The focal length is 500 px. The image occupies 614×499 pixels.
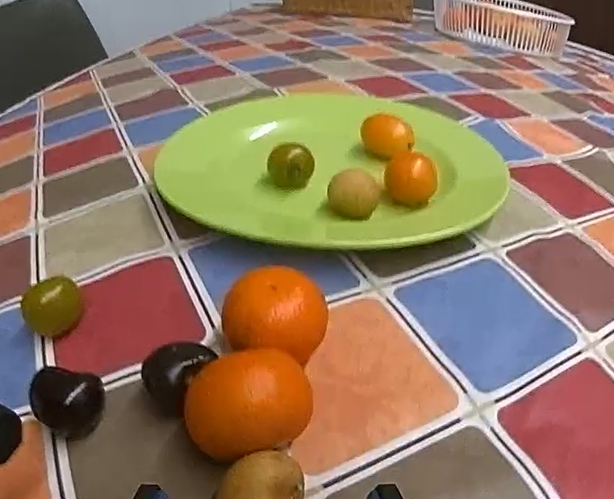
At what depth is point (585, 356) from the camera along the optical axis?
0.20 m

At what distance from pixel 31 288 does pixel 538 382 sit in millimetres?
222

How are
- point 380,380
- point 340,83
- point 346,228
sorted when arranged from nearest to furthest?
point 380,380 < point 346,228 < point 340,83

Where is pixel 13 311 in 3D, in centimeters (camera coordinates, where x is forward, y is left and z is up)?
(22.0, 14.8, -2.5)

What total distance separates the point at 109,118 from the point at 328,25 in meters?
0.51

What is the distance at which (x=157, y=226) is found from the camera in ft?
0.91

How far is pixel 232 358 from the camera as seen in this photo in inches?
5.82

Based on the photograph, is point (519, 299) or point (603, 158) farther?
point (603, 158)

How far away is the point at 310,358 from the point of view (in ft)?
0.63

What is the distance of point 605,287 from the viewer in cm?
23.7

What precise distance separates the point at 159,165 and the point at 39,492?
207mm

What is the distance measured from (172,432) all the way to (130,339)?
2.14 inches

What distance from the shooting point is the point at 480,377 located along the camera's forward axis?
0.610 ft

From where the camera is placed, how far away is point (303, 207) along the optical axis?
11.00 inches

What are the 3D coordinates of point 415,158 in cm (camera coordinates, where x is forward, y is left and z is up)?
(27.4, -6.0, 5.3)

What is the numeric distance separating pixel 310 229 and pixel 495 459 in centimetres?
13.4

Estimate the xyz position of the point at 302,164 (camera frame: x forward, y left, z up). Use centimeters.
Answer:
(28.6, 0.2, 5.0)

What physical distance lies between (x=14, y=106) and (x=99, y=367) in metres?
0.51

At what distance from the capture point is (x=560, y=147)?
39.5 cm

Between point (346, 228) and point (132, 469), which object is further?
point (346, 228)

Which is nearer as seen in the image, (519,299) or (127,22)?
(519,299)

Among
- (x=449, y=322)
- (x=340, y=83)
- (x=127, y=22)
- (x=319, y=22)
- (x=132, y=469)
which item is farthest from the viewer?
(x=127, y=22)

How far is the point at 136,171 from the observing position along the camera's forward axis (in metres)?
0.34
